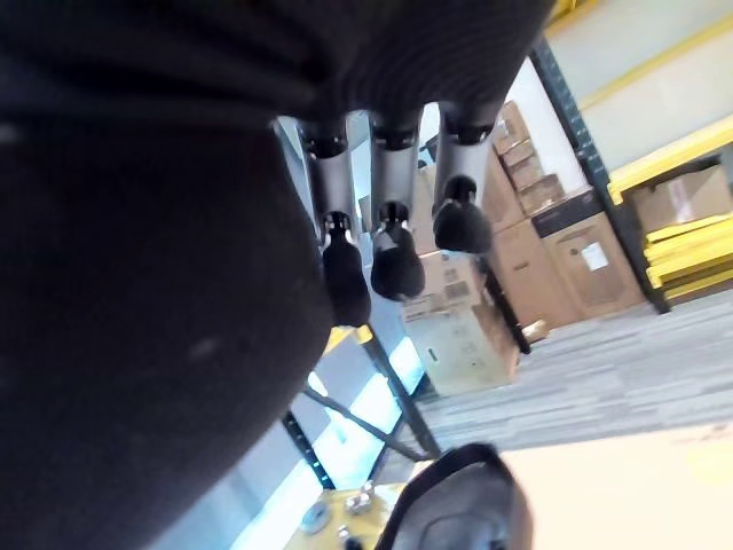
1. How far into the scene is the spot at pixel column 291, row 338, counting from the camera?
Roughly 3.0in.
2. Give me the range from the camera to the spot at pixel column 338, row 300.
4.2in, roughly.
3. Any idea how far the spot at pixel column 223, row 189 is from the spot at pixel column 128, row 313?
Estimated: 1.0in.
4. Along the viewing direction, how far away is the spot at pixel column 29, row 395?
Close to 2.2in.
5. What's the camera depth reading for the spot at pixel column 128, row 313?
I'd say 2.3in.
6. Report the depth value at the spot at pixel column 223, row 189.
About 2.4in from the camera.
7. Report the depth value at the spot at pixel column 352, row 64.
I'd estimate 2.6in.
